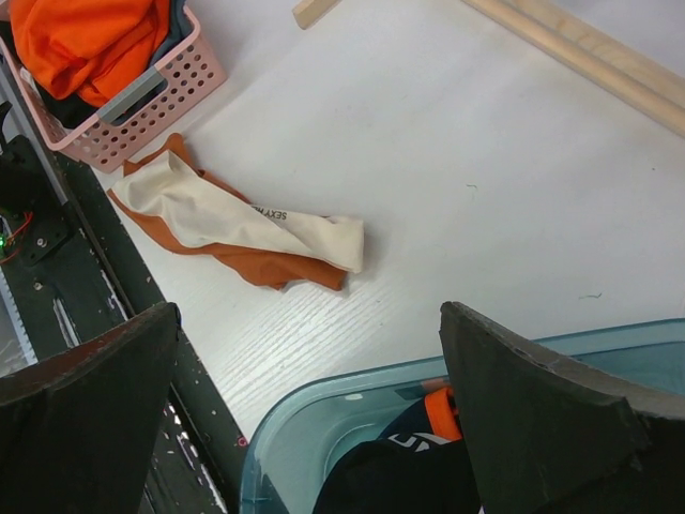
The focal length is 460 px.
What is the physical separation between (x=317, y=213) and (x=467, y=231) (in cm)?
14.5

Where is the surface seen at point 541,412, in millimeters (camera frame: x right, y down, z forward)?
(36, 29, 87)

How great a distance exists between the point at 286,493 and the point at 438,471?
166 mm

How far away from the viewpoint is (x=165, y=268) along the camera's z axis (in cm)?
49.1

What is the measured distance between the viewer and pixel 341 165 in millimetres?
476

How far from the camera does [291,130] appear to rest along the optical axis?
50.5cm

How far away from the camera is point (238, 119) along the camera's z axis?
528 millimetres

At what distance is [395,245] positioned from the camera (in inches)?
17.24

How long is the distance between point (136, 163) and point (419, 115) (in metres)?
0.328

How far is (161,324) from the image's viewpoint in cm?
12.7

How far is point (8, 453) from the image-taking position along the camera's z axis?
0.206 feet

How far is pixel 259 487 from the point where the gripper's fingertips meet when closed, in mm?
230

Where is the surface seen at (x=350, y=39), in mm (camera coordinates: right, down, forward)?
(9, -246, 523)

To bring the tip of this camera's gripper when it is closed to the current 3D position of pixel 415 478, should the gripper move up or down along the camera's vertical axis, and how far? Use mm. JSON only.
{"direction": "down", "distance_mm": 118}

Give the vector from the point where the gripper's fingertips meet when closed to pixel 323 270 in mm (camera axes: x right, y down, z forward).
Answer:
(-6, -5, 277)

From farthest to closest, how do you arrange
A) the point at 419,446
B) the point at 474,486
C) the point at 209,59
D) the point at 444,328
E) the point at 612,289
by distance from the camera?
the point at 209,59, the point at 612,289, the point at 419,446, the point at 474,486, the point at 444,328

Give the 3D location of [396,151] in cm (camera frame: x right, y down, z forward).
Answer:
(5.3, -10.5, 46.7)

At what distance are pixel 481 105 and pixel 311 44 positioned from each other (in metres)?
0.211

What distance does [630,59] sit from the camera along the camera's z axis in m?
0.397

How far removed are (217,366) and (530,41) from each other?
1.445 feet

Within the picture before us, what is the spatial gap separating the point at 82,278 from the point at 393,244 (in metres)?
0.352

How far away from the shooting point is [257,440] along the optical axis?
330 millimetres

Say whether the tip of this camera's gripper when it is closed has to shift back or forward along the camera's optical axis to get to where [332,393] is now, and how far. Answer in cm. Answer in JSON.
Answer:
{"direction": "forward", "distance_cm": 17.8}

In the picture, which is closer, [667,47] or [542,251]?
[542,251]

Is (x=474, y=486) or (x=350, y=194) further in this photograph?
(x=350, y=194)

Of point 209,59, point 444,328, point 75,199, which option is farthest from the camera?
point 75,199

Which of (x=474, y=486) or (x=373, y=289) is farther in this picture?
(x=373, y=289)
